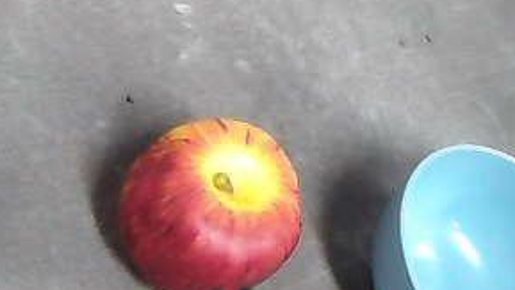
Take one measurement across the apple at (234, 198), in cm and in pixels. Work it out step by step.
Actual span ≈ 7.3 cm
Edges: (124, 236), (296, 178)
Span in pixels = √((296 − 124)² + (236 − 178)²) = 182 px
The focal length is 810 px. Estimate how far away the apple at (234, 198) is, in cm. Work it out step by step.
Depth = focal length × actual span ÷ span in pixels = 810 × 7.3 ÷ 182 = 32.5 cm
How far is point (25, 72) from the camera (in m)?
0.372
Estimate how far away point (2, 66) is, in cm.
36.8
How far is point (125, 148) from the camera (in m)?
0.377
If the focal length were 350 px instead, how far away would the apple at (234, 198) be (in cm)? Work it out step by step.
Depth = focal length × actual span ÷ span in pixels = 350 × 7.3 ÷ 182 = 14.0 cm
